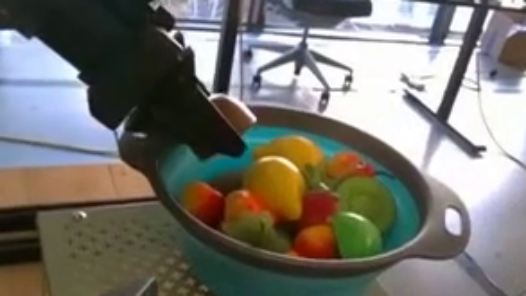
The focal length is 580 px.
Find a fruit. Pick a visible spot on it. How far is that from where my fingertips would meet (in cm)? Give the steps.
Where the fingertips would meet: at (369, 294), depth ~ 10.9 cm
Fruit: at (367, 198), depth ~ 43.1 cm
Ahead = object depth - fingertip depth = 43.1 - 10.9 = 32.2 cm
Right of the fingertips ~ 2.9 cm
Down from the fingertips ~ -1.6 cm
Distance = sqrt(ahead**2 + right**2 + down**2) = sqrt(32.2**2 + 2.9**2 + (-1.6)**2) = 32.4 cm
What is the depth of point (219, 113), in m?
0.365
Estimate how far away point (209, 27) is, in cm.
358.1
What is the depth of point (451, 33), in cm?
434.2
